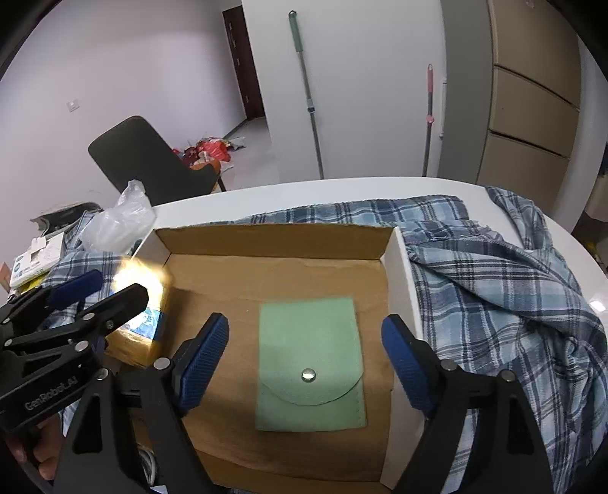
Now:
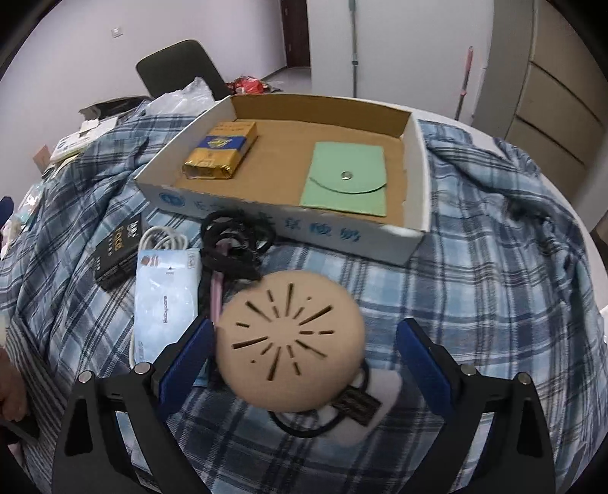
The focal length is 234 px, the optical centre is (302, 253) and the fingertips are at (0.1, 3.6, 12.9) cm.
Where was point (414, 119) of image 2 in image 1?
[398, 235]
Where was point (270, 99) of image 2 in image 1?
[204, 231]
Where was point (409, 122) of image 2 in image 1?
[391, 241]
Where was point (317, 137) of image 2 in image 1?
[266, 290]
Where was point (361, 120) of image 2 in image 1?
[325, 244]
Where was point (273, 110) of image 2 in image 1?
[209, 244]
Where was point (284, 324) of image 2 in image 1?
out of view
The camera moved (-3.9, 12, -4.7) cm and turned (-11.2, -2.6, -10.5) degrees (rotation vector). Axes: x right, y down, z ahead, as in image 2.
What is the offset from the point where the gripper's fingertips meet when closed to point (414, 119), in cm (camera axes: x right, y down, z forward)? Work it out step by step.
Match in image 1: (398, 235)
Lens distortion: too large to triangulate
Estimated depth: about 19.6 cm
Right of the camera: about 11.7 cm
Down from the camera: about -14.1 cm
From the fingertips = (right, down, depth) - fingertips = (11.7, -14.1, 19.6) - (0.1, 3.6, 12.9) = (11.6, -17.7, 6.7) cm
Between the fingers? no
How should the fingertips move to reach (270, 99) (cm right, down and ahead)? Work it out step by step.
Match in image 1: (204, 231)
Lens distortion: too large to triangulate
Estimated depth: about 25.0 cm
Right of the camera: about -4.1 cm
Down from the camera: about -19.8 cm
From the fingertips = (right, down, depth) - fingertips = (-4.1, -19.8, 25.0) - (0.1, 3.6, 12.9) = (-4.2, -23.4, 12.1) cm
Between the fingers? no
